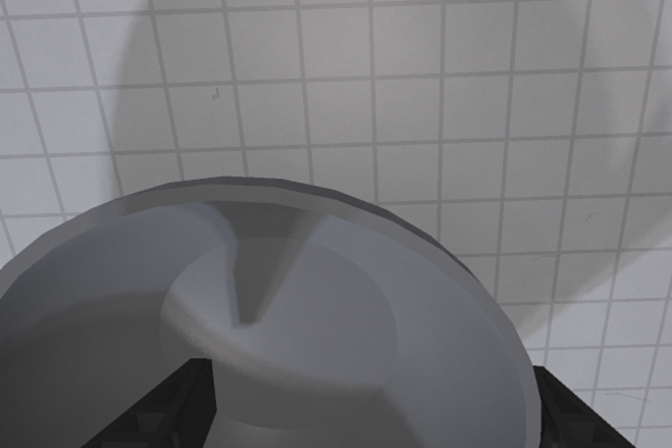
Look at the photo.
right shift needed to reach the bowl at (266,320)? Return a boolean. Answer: False
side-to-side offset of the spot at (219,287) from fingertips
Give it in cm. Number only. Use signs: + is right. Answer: -3.9
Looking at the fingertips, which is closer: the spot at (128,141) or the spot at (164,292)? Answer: spot at (164,292)
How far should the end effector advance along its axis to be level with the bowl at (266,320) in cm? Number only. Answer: 1.2
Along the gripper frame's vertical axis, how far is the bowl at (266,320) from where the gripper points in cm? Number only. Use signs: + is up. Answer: +1.1
